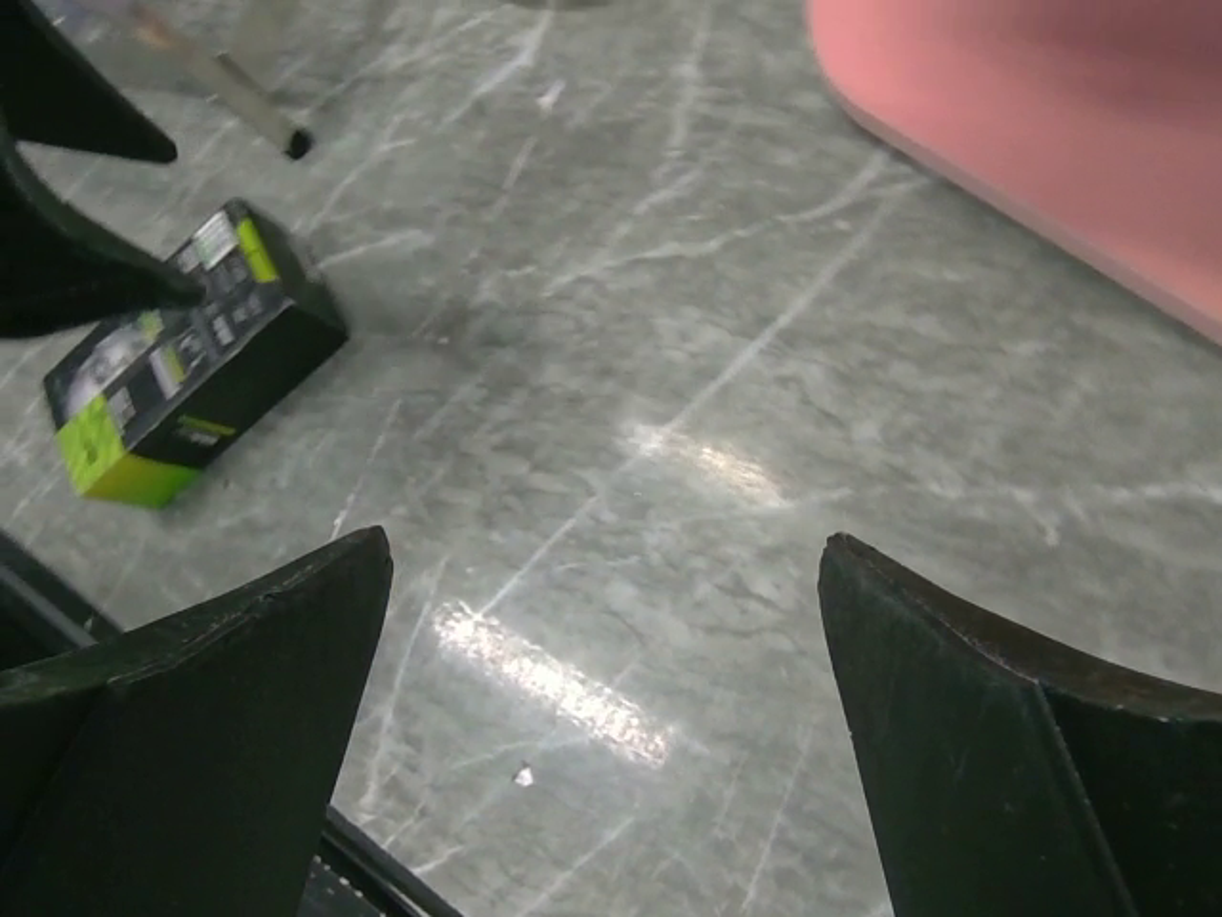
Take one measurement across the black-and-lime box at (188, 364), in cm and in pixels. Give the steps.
Physical span ≈ 19.6 cm
Edges: (70, 477), (307, 252)
Span in pixels = √((307 − 70)² + (477 − 252)²) = 327 px
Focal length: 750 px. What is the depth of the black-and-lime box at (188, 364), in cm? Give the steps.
Depth = focal length × physical span ÷ span in pixels = 750 × 19.6 ÷ 327 = 45.0 cm
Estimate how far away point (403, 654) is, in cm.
40.5
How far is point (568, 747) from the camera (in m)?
0.36
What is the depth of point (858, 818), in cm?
31.3
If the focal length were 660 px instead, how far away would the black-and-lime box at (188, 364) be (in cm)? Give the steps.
Depth = focal length × physical span ÷ span in pixels = 660 × 19.6 ÷ 327 = 39.6 cm
